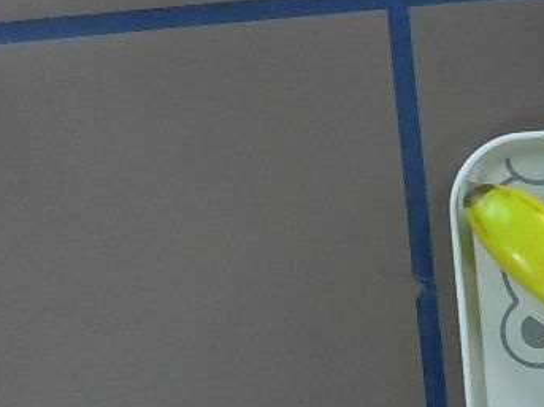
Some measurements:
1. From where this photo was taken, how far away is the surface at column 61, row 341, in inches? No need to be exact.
14 inches.
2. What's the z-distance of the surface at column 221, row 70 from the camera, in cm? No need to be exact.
35 centimeters.
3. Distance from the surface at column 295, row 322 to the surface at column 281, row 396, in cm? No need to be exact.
4 centimeters.
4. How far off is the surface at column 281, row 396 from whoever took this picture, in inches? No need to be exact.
14 inches.
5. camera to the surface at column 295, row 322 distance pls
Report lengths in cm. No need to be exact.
35 centimeters.
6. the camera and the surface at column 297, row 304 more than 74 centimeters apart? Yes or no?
No.
